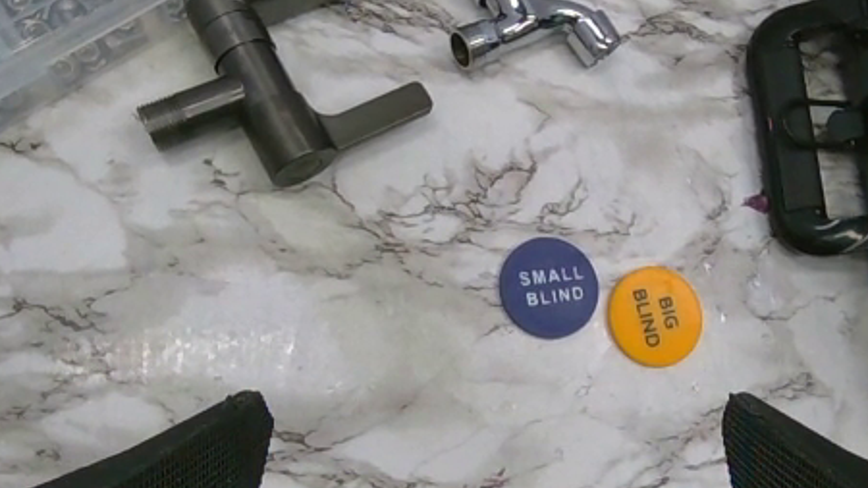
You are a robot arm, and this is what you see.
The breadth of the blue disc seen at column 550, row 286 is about 4.7 centimetres.
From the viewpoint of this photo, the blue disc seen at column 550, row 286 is 35.3 centimetres away.
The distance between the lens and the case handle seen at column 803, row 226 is 37.9 centimetres.
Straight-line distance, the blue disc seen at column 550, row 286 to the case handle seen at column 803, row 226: 13.4 centimetres.
